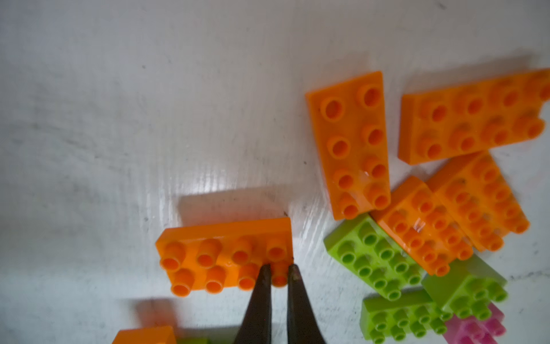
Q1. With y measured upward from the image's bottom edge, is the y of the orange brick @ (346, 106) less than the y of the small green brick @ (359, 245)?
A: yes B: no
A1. B

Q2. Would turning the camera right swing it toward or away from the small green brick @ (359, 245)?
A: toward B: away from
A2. A

